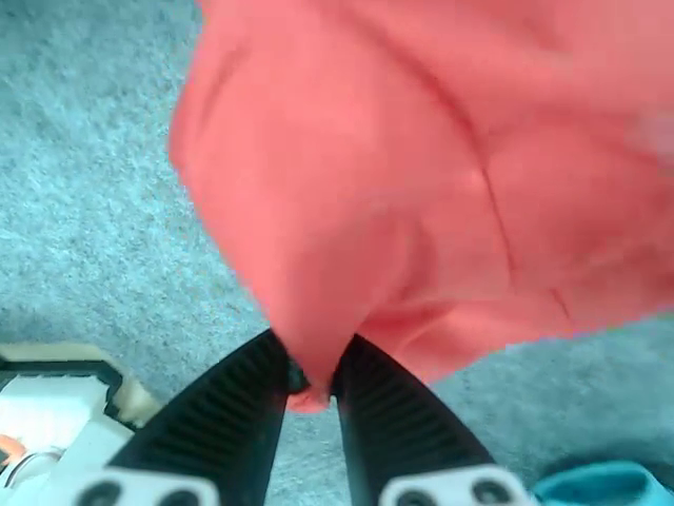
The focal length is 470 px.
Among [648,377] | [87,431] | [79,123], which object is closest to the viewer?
[79,123]

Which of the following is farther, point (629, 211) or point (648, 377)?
point (648, 377)

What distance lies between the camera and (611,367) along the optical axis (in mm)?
195

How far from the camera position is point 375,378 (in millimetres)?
110

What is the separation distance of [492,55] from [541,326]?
0.09 m

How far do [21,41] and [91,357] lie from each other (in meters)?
0.15

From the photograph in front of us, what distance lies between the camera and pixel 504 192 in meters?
0.14

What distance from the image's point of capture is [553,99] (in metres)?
0.13

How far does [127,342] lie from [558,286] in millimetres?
190

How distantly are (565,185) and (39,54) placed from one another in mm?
171

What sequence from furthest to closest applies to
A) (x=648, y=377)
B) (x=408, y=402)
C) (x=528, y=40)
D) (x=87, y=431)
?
(x=87, y=431) > (x=648, y=377) > (x=528, y=40) > (x=408, y=402)

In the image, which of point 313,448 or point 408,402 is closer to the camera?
point 408,402

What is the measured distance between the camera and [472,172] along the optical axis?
0.14 meters

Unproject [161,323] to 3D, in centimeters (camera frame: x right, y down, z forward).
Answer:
(-8.4, 3.2, 21.7)

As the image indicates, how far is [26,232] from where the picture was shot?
0.20 m

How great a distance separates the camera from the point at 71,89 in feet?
0.53

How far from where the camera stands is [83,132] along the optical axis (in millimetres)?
169

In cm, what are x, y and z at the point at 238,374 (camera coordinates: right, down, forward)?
(-2.5, 2.7, 10.8)

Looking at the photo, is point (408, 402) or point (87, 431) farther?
point (87, 431)

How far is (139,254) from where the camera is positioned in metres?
0.20

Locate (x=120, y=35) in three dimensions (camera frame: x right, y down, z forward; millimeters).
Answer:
(-71, -68, 148)

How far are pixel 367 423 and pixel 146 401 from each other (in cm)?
20.0

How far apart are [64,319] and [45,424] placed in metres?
0.06
